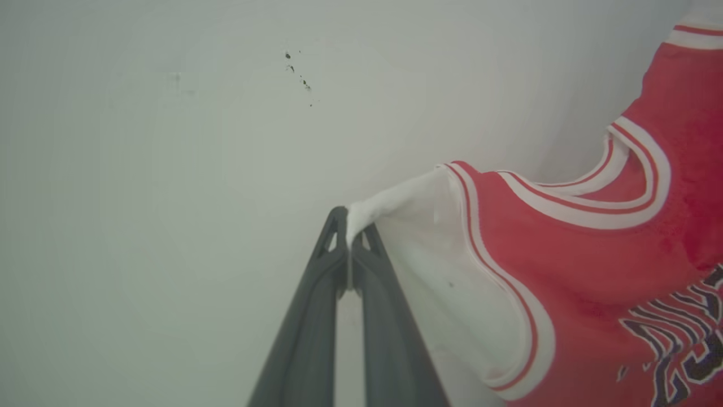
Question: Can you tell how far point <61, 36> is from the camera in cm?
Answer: Approximately 18.1 centimetres

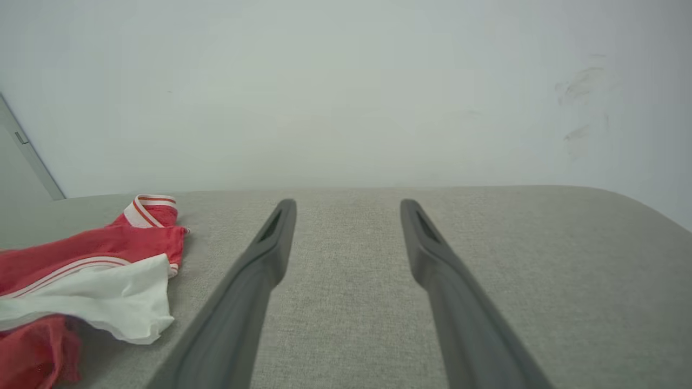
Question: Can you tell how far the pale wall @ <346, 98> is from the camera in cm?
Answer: Approximately 54.7 centimetres

